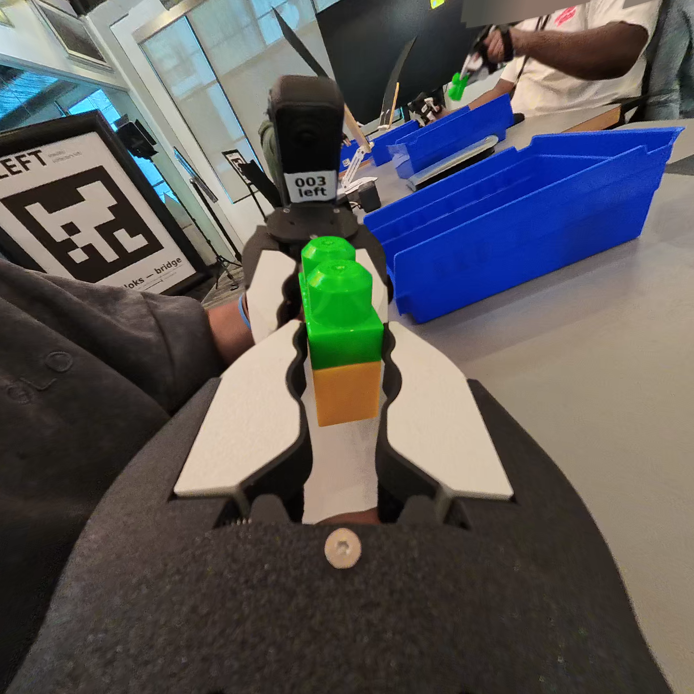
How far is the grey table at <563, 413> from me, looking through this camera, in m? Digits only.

0.216

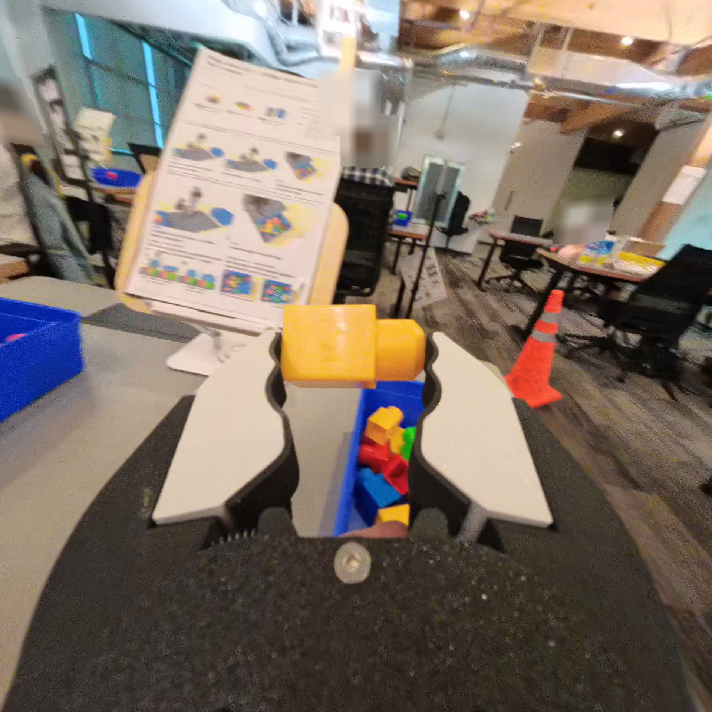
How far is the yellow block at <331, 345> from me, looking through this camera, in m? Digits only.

0.119

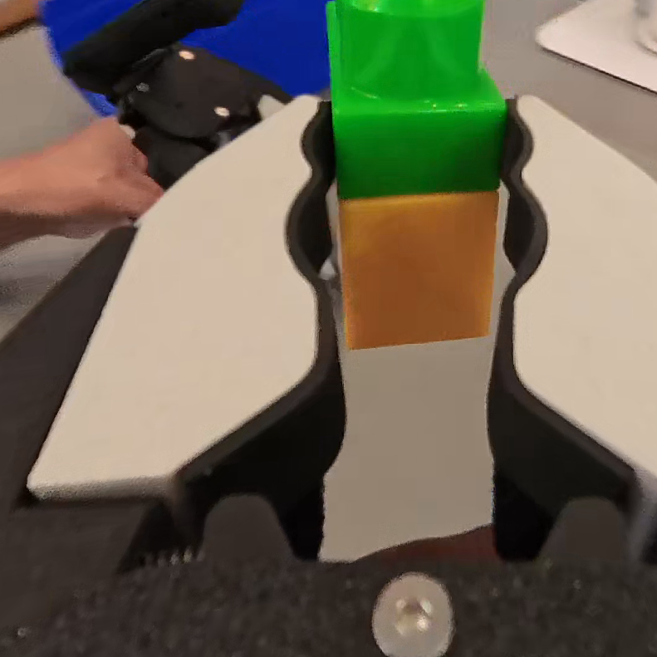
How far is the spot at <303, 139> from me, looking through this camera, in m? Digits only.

0.108

